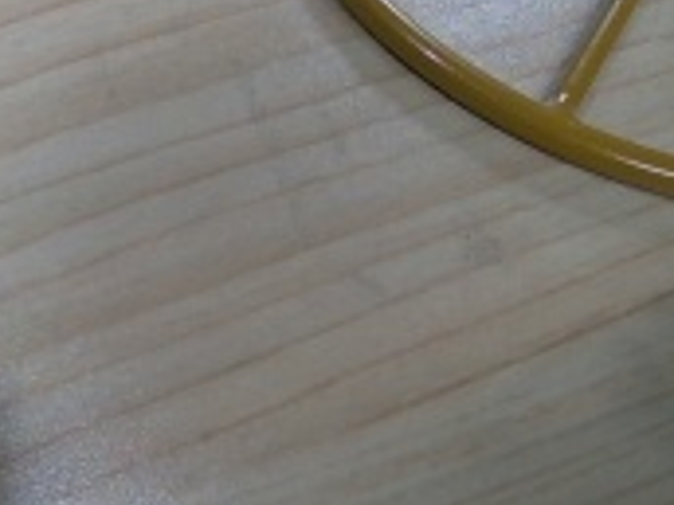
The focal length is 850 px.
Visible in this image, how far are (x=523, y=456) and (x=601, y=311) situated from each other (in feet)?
0.08

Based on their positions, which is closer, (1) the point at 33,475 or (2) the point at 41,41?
(1) the point at 33,475

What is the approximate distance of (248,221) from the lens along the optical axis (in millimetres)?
128

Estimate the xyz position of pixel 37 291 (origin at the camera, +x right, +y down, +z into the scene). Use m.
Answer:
(-0.044, 0.006, 0.119)

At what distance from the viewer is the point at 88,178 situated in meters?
0.13

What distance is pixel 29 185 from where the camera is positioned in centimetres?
12.7

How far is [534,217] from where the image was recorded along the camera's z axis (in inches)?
5.20

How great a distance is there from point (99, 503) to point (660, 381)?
0.255 feet

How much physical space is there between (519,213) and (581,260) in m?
0.01

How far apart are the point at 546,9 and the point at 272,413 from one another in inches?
3.31

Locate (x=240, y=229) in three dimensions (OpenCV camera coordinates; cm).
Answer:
(-1.5, -0.3, 12.7)

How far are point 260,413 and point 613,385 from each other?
0.05 m

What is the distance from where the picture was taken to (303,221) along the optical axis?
5.06 inches

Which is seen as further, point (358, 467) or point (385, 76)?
point (385, 76)

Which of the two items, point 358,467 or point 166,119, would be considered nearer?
point 358,467

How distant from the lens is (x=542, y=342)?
123 mm

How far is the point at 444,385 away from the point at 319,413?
1.8cm

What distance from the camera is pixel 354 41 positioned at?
144 mm

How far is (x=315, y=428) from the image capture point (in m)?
0.12

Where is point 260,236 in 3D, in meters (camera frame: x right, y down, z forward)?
(-0.012, -0.002, 0.127)

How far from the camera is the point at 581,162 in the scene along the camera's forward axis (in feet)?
0.45
